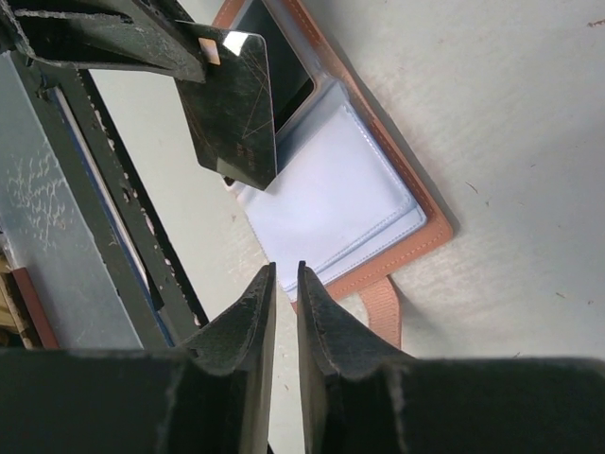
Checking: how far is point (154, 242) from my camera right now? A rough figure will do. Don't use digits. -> thirty-three centimetres
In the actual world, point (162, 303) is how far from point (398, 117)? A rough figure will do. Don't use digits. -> twenty-seven centimetres
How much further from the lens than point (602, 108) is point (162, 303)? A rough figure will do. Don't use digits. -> twenty-three centimetres
